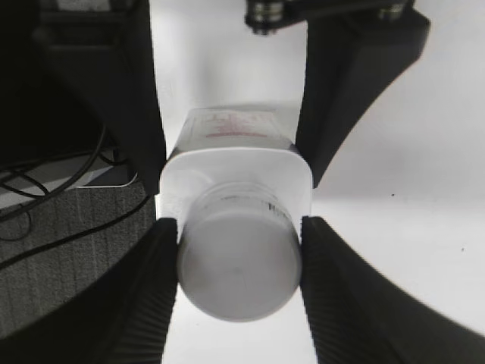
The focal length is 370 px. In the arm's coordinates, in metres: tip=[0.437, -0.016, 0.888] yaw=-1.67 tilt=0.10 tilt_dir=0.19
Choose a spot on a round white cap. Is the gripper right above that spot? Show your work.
Round white cap: pixel (239, 268)
Where the gripper would land: (240, 246)
Error right in the image ≈ 0.000 m
Error up in the image ≈ -0.002 m
Image right, in the arm's axes = (cos(yaw), sin(yaw)) = (cos(-1.67), sin(-1.67)) = (-0.099, -0.995)
Image up, in the arm's axes = (-sin(yaw), cos(yaw)) = (0.995, -0.099)
Move = error right × image right + error up × image up = 0.000 × (-0.099, -0.995) + (-0.002) × (0.995, -0.099) = (-0.002, 0.000) m
Goal = tip + move = (0.437, -0.016) + (-0.002, 0.000) = (0.435, -0.016) m
Distance to move = √((-0.002)² + 0.000²) = 0.002 m
Lined up (within 0.02 m)? 0.002 < 0.02, so yes
